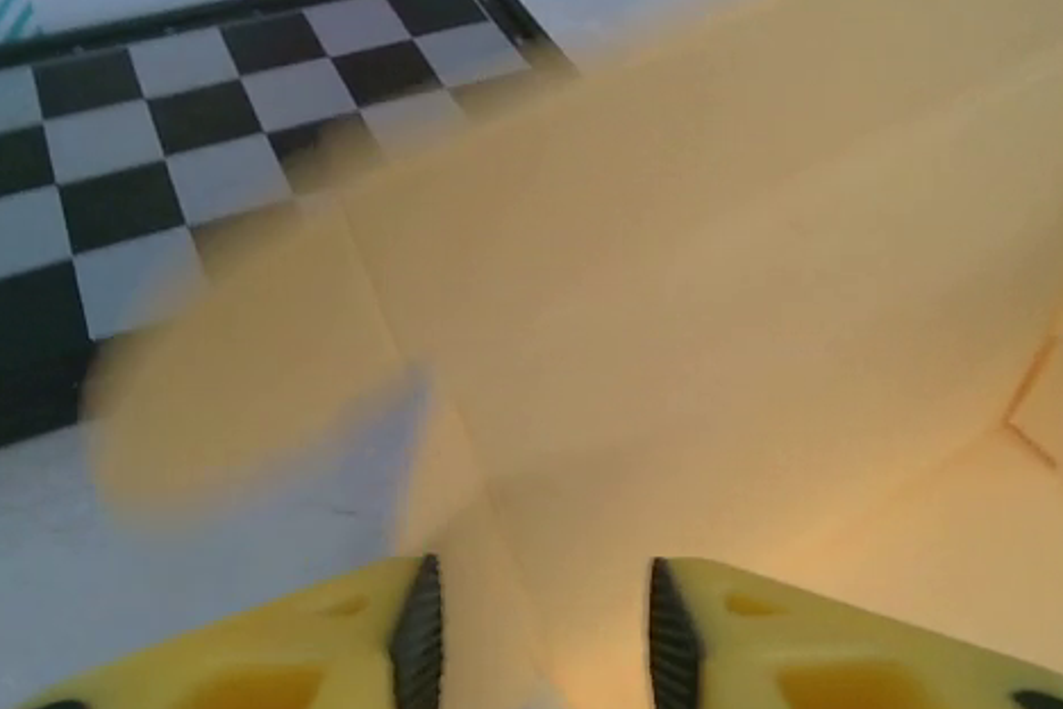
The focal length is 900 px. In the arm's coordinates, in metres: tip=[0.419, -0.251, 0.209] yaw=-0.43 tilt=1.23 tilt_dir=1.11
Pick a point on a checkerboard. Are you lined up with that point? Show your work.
Checkerboard: pixel (12, 210)
Going straight down, the gripper lands: below the picture
Gap right in the picture ≈ -0.181 m
Gap up in the picture ≈ 0.204 m
Picture right, in the arm's axes = (cos(yaw), sin(yaw)) = (cos(-0.43), sin(-0.43)) = (0.909, -0.417)
Picture up, in the arm's axes = (-sin(yaw), cos(yaw)) = (0.417, 0.909)
Move = gap right × picture right + gap up × picture up = -0.181 × (0.909, -0.417) + 0.204 × (0.417, 0.909) = (-0.079, 0.261) m
Goal = tip + move = (0.419, -0.251) + (-0.079, 0.261) = (0.340, 0.010) m
Distance to move = √((-0.079)² + 0.261²) = 0.273 m
Lined up (within 0.02 m)? 0.273 ≥ 0.02, so no
